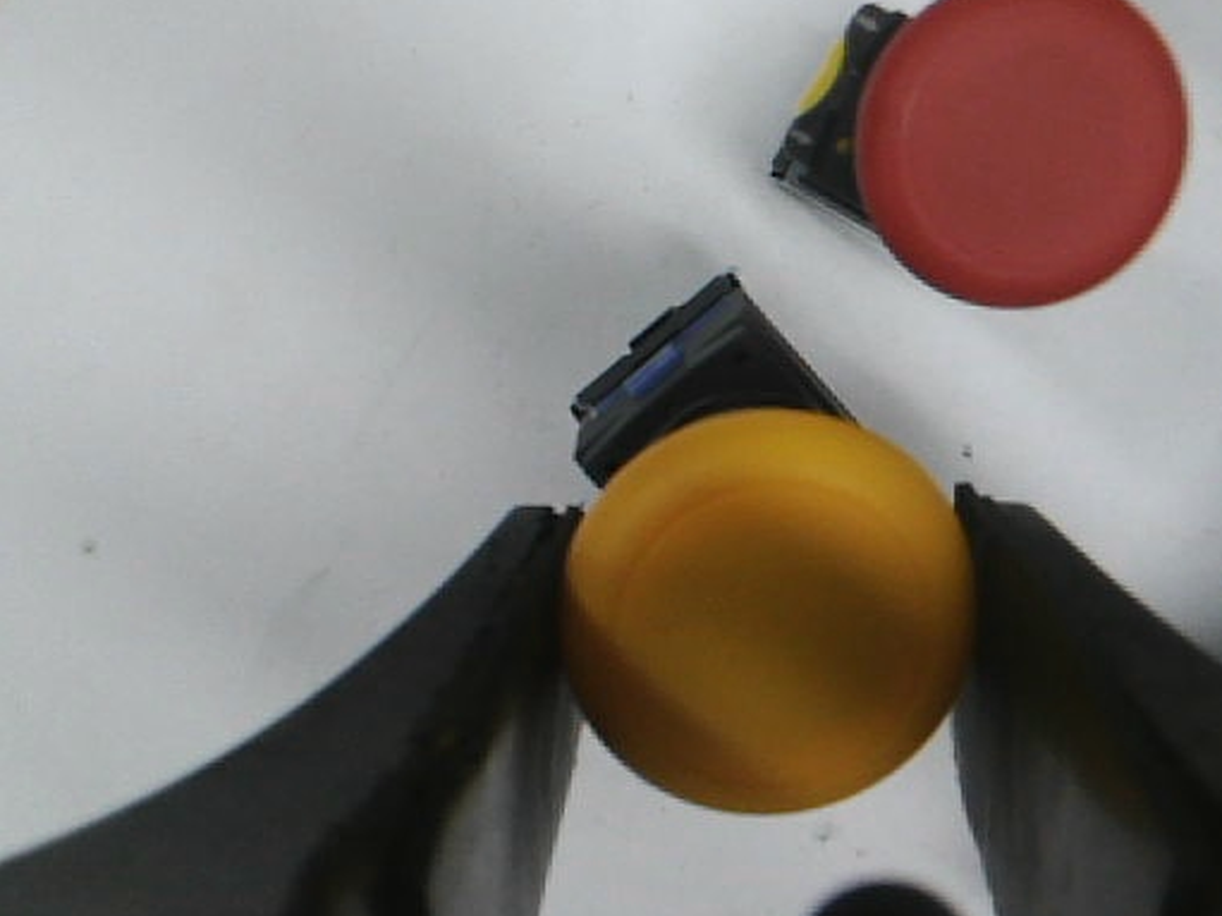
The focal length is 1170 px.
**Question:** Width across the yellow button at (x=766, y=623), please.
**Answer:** approx. 39 mm

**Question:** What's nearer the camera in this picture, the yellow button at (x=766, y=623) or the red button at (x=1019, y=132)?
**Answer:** the yellow button

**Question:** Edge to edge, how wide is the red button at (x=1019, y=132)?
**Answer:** approx. 38 mm

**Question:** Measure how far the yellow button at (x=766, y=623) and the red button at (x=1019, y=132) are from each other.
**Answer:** approx. 60 mm

